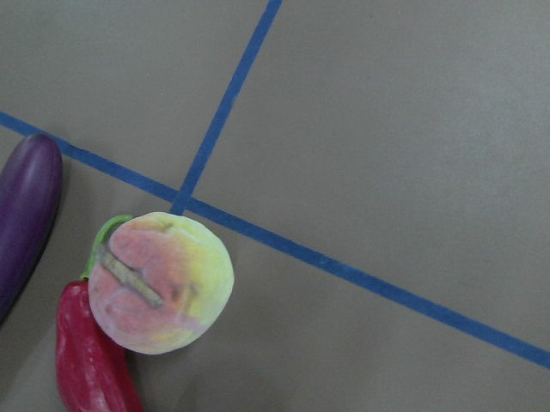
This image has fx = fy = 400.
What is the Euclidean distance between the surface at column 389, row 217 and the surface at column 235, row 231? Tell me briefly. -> Roughly 4.2 inches in a straight line.
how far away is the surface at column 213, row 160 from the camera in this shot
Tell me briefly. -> Roughly 11.5 inches.
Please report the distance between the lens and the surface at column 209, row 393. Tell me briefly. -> Depth: 10.2 inches.
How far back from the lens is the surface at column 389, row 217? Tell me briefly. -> About 10.7 inches.
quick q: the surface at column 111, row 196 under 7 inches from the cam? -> No.
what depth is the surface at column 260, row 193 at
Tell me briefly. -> Approximately 11.2 inches.
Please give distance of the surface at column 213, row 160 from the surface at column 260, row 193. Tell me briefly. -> Roughly 1.7 inches in a straight line.
